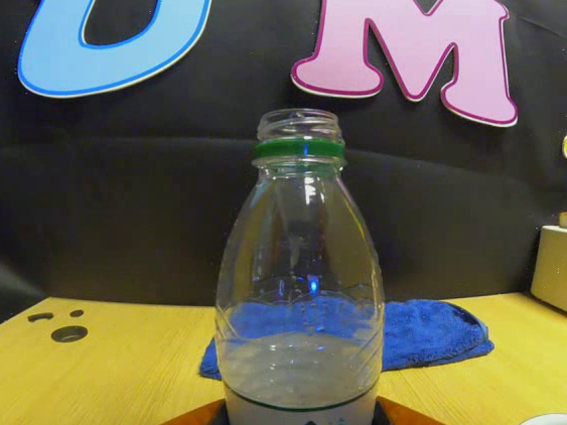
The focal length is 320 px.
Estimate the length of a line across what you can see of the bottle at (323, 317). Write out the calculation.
Physical span: about 5.6 cm
Opposite edges: (216, 317), (383, 317)
Span in pixels = 383 - 216 = 167 px
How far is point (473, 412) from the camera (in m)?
0.222
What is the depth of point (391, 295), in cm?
46.7
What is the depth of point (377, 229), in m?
0.418
